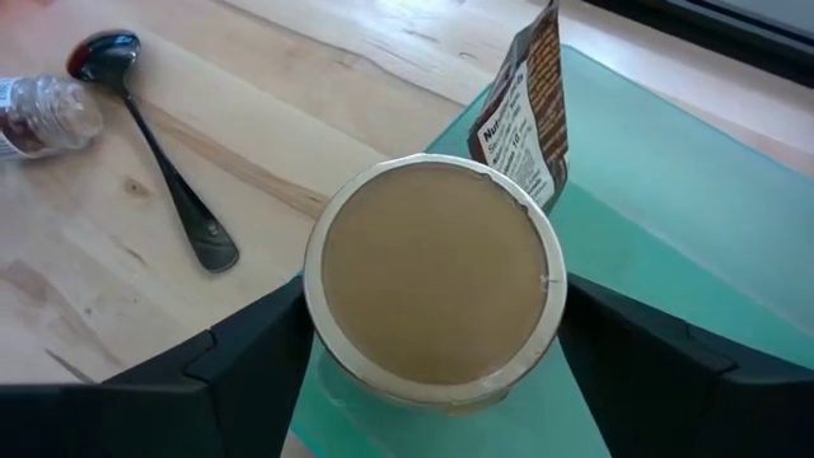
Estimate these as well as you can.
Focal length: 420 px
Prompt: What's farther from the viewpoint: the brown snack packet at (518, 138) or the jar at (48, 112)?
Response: The jar is further.

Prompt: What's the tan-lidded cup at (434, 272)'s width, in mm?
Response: The tan-lidded cup at (434, 272): about 56 mm.

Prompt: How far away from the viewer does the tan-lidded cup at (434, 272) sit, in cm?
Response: Roughly 9.1 cm from the viewpoint.

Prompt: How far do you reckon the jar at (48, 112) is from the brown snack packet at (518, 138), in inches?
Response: ~9.2 in

